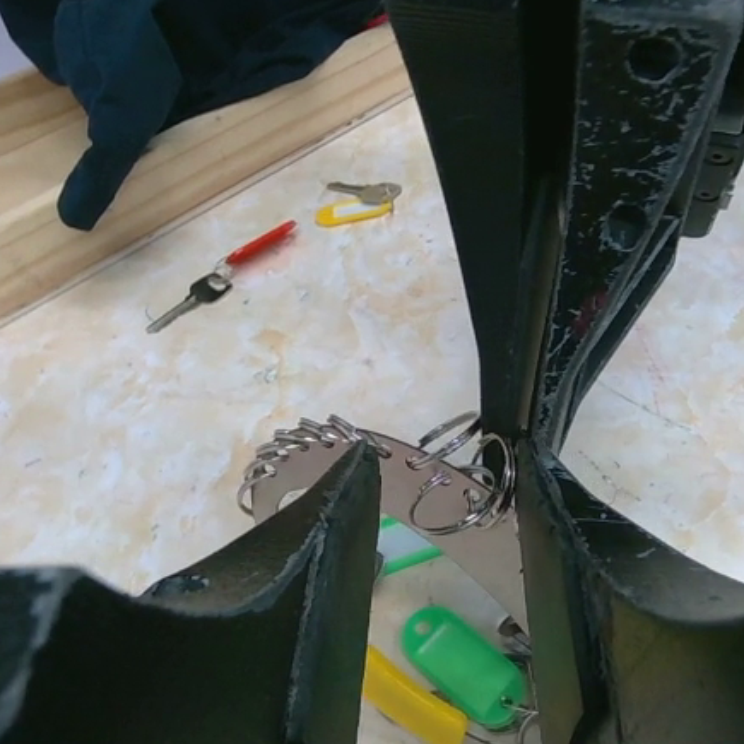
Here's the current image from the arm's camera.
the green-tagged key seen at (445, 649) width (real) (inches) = 0.8
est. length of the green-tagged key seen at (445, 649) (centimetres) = 4.7
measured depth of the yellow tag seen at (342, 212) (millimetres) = 418
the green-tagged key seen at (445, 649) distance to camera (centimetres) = 22.3
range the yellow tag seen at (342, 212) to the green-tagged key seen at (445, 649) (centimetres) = 28.1
